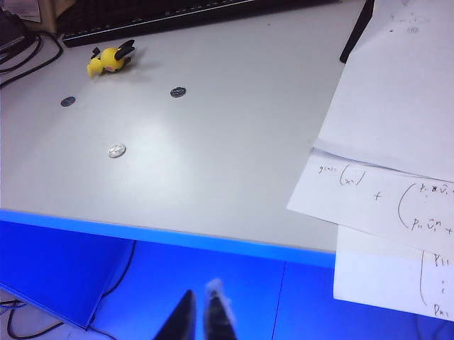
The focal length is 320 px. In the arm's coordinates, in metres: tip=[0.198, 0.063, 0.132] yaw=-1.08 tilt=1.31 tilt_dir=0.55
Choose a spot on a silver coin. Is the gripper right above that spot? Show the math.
Silver coin: at (117, 150)
Going straight down, the gripper lands: below the picture
Gap right in the picture ≈ -0.142 m
Gap up in the picture ≈ 0.205 m
Picture right, in the arm's axes = (cos(yaw), sin(yaw)) = (cos(-1.08), sin(-1.08)) = (0.471, -0.882)
Picture up, in the arm's axes = (-sin(yaw), cos(yaw)) = (0.882, 0.471)
Move = gap right * picture right + gap up * picture up = -0.142 * (0.471, -0.882) + 0.205 * (0.882, 0.471) = (0.114, 0.222) m
New position = tip + move = (0.198, 0.063) + (0.114, 0.222) = (0.312, 0.285) m
Distance to move = sqrt(0.114^2 + 0.222^2) = 0.250 m
Lined up (within 0.02 m)? 0.250 >= 0.02, so no
